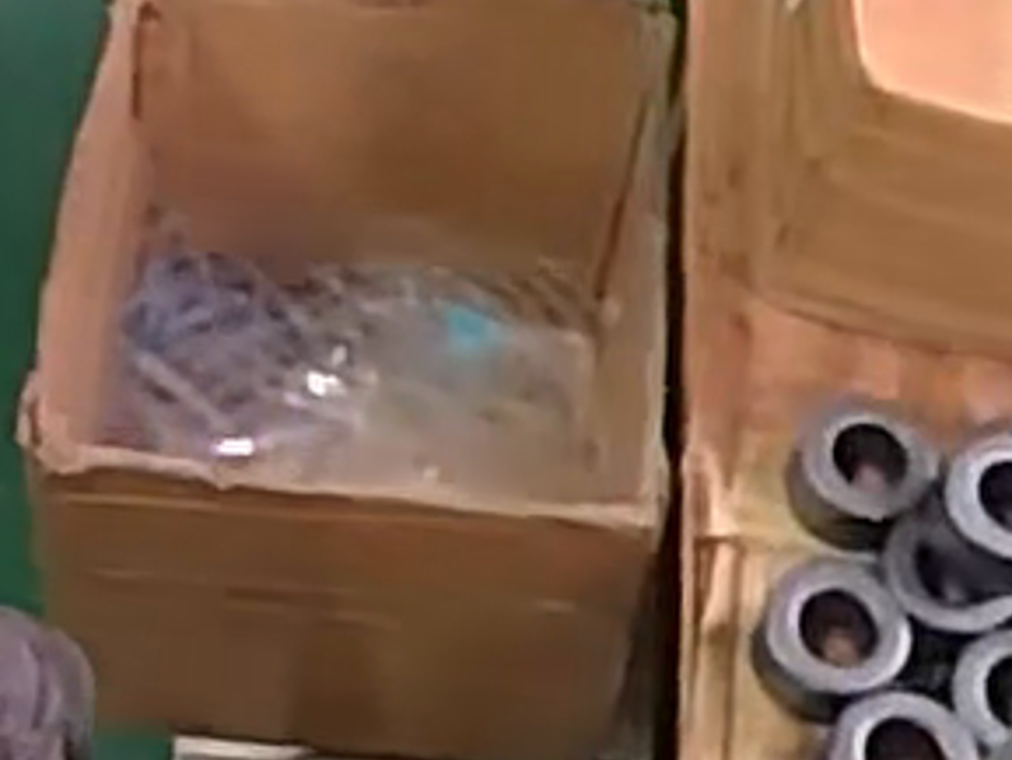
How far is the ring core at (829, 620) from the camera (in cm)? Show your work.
Edge pixels: (759, 673), (893, 596)
Real size ≈ 6.7 cm
Size in the image = √((893 − 759)² + (673 − 596)²) = 155 px
Focal length ≈ 2210 px
Distance = focal length × real size / size in the image = 2210 × 6.7 / 155 = 95.5 cm
